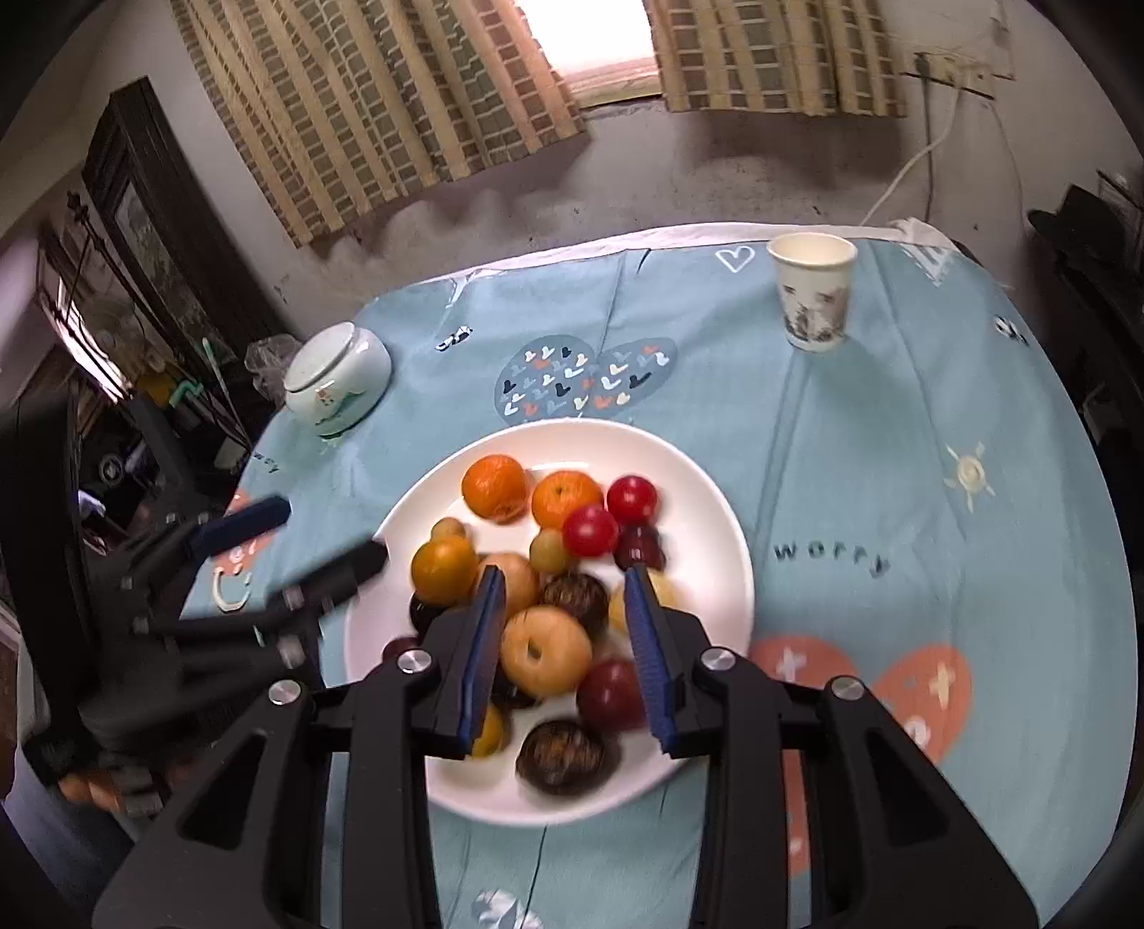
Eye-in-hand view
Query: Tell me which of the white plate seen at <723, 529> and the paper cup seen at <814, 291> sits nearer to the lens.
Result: The white plate.
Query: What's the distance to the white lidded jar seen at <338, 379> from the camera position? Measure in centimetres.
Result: About 41.5 cm.
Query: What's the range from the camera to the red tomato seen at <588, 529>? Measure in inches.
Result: About 9.2 in.
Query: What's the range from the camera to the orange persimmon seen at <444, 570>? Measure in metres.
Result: About 0.224 m.
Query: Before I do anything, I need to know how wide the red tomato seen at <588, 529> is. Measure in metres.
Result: About 0.031 m.
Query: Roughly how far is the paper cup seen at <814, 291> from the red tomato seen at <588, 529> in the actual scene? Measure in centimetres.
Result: About 23.7 cm.
